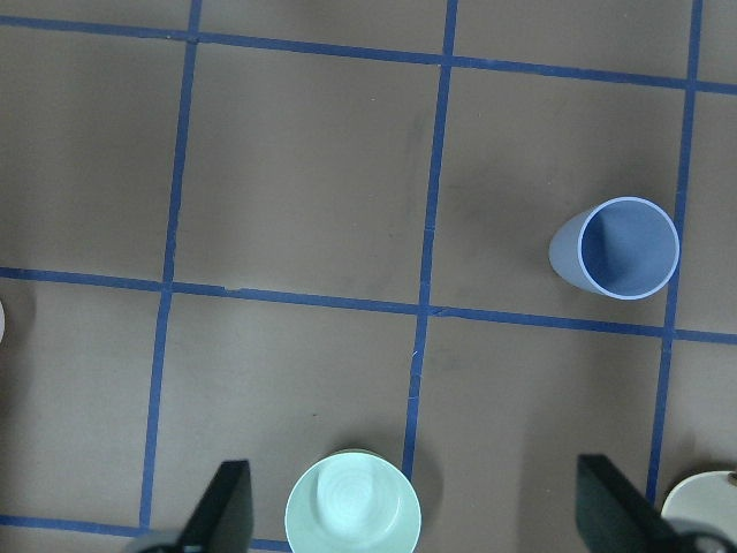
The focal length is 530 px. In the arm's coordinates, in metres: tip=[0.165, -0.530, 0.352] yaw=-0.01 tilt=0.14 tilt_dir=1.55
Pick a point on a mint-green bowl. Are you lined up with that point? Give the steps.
Mint-green bowl: pixel (351, 507)
Going straight down, the gripper lands at: (385, 356)
Gap right in the picture ≈ -0.035 m
Gap up in the picture ≈ -0.144 m
Picture right, in the arm's axes = (cos(yaw), sin(yaw)) = (cos(-0.01), sin(-0.01)) = (1.000, -0.010)
Picture up, in the arm's axes = (-sin(yaw), cos(yaw)) = (0.010, 1.000)
Move = gap right * picture right + gap up * picture up = -0.035 * (1.000, -0.010) + (-0.144) * (0.010, 1.000) = (-0.036, -0.144) m
Goal = tip + move = (0.165, -0.530) + (-0.036, -0.144) = (0.129, -0.674) m
Distance to move = sqrt((-0.036)^2 + (-0.144)^2) = 0.148 m
Lined up (within 0.02 m)? 0.148 >= 0.02, so no
